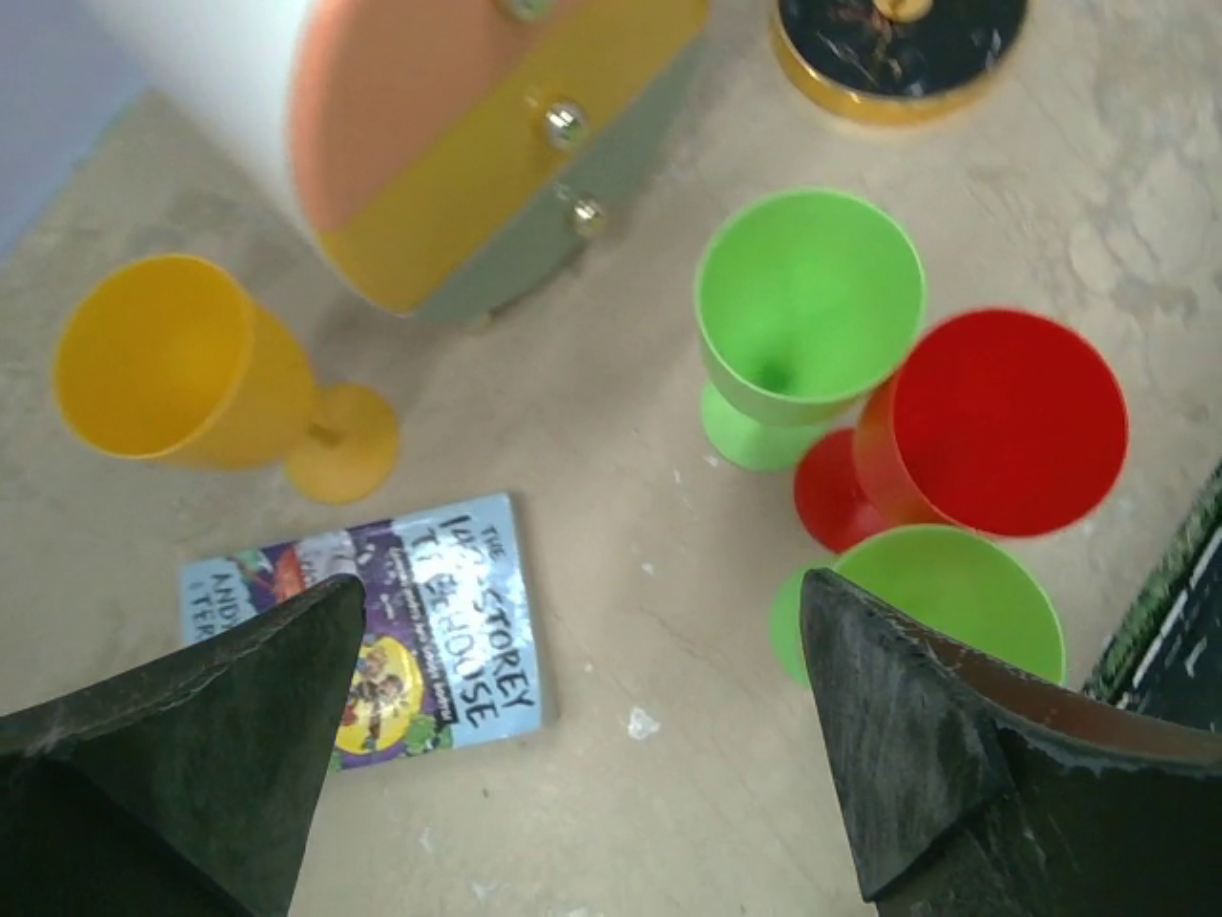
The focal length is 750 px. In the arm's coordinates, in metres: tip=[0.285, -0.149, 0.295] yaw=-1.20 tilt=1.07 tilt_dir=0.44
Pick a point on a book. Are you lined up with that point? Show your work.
Book: at (447, 663)
Where the gripper would land if lowered straight down: (663, 623)
Error right in the picture ~ -0.115 m
Error up in the picture ~ -0.023 m
Picture right, in the arm's axes = (cos(yaw), sin(yaw)) = (cos(-1.20), sin(-1.20)) = (0.362, -0.932)
Picture up, in the arm's axes = (-sin(yaw), cos(yaw)) = (0.932, 0.362)
Move = error right * picture right + error up * picture up = -0.115 * (0.362, -0.932) + (-0.023) * (0.932, 0.362) = (-0.063, 0.099) m
New position = tip + move = (0.285, -0.149) + (-0.063, 0.099) = (0.222, -0.050) m
Length of the move = sqrt((-0.063)**2 + 0.099**2) = 0.117 m
Lined up (within 0.02 m)? 0.117 >= 0.02, so no
